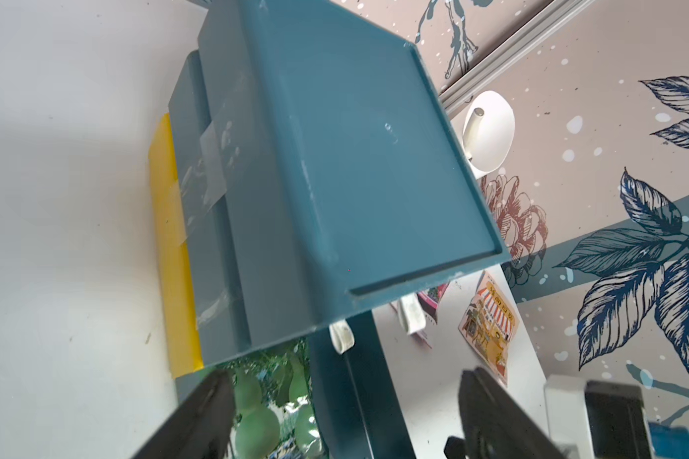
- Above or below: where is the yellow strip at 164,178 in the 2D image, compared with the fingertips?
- In the 2D image, the yellow strip at 164,178 is above the fingertips.
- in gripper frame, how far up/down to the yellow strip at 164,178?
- Move 3.3 cm down.
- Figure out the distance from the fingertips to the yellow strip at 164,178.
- About 25.7 cm from the yellow strip at 164,178.
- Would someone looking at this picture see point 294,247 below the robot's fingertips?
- No.
